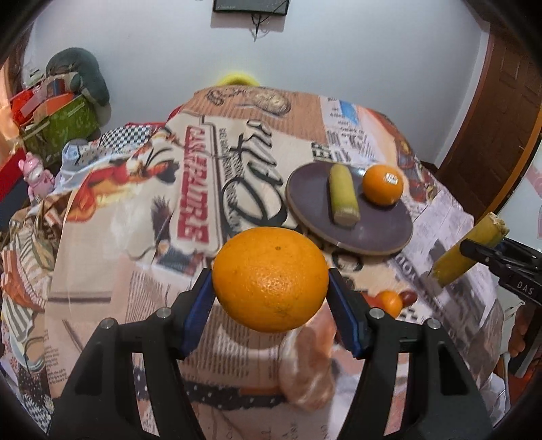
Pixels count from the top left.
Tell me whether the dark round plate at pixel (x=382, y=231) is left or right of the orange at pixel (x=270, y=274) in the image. right
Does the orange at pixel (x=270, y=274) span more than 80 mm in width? no
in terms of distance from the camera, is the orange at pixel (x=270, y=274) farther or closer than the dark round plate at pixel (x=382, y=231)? closer
